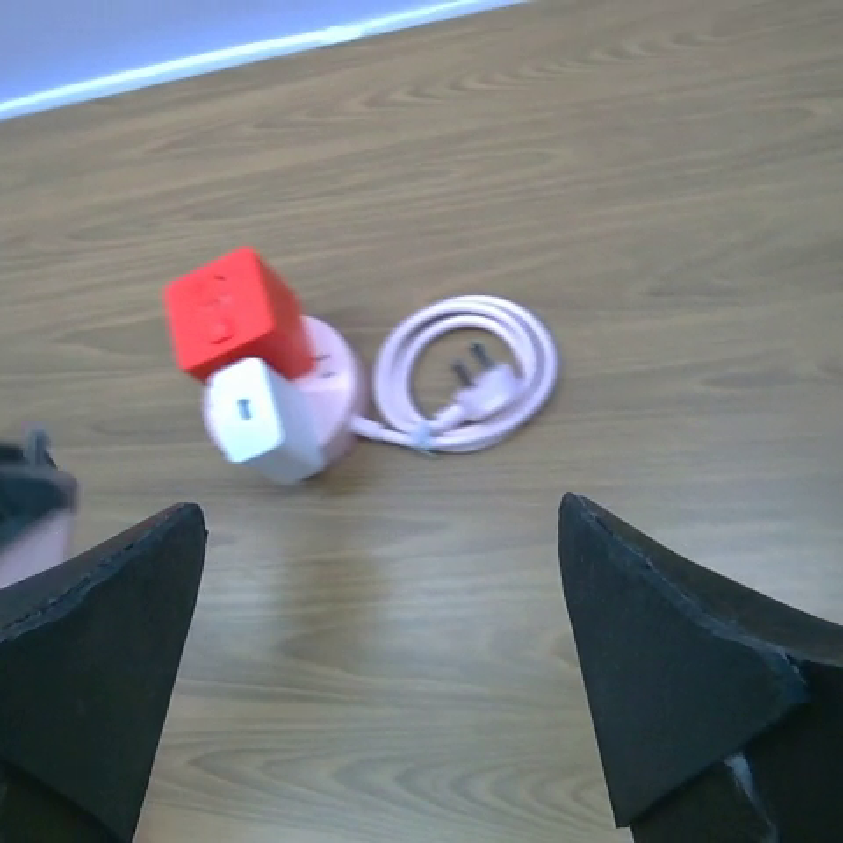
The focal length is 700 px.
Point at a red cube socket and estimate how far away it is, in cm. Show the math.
Position in the image: (234, 311)
Edge pixels: (172, 340), (298, 305)
Apparent span = √((298 - 172)² + (340 - 305)²) = 131 px
Physical span ≈ 7.6 cm
Distance = focal length × physical span / apparent span = 700 × 7.6 / 131 = 40.6 cm
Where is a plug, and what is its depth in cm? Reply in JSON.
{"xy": [257, 417], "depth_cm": 35.6}
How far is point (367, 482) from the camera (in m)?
0.420
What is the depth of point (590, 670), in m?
0.124
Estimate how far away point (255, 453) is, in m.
0.351
